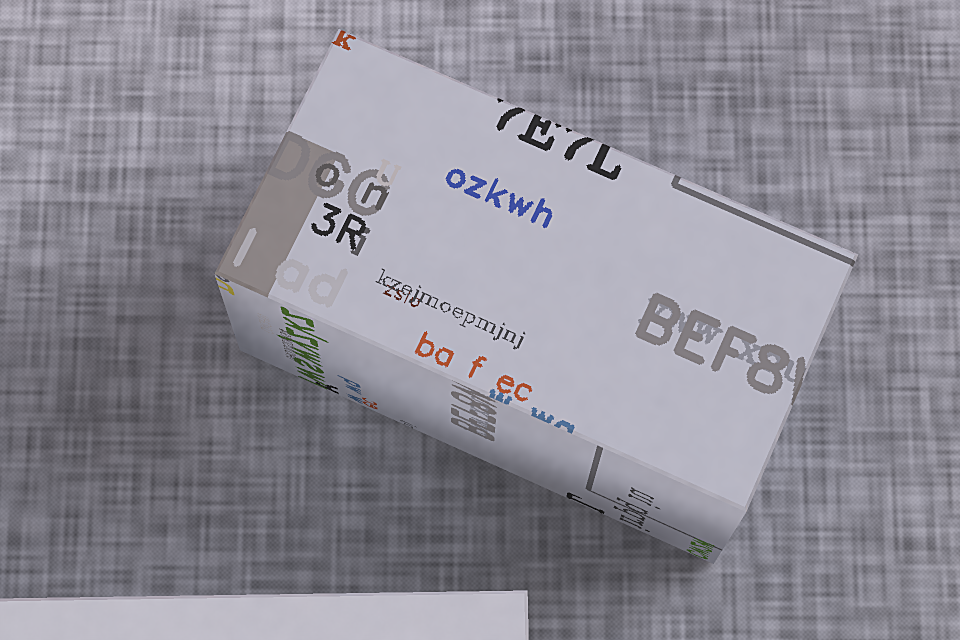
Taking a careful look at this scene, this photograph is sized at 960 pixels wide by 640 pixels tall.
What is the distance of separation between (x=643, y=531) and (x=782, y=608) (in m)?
0.041

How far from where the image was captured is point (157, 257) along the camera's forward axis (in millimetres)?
658

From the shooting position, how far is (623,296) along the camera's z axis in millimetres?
578

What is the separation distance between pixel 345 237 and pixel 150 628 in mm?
103

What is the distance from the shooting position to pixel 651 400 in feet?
1.876

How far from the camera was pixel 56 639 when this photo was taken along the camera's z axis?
21.85 inches

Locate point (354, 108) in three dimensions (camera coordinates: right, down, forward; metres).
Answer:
(-0.031, -0.051, 0.590)

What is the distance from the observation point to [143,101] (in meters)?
0.669

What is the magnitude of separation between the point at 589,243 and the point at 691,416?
4.9 cm

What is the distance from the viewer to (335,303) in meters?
0.577

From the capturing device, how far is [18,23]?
0.675 meters

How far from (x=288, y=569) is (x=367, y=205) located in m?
0.109

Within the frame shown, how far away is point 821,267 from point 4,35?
0.795 feet

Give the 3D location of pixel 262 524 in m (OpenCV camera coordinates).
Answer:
(-0.057, 0.054, 0.639)

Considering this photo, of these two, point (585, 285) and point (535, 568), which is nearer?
point (585, 285)

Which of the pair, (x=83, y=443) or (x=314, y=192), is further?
(x=83, y=443)

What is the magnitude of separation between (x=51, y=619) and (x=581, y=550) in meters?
0.149

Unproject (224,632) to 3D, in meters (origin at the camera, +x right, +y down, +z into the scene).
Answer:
(-0.059, 0.072, 0.556)

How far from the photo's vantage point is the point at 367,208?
584 mm

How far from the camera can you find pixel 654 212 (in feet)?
1.916

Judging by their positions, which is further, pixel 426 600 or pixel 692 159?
pixel 692 159
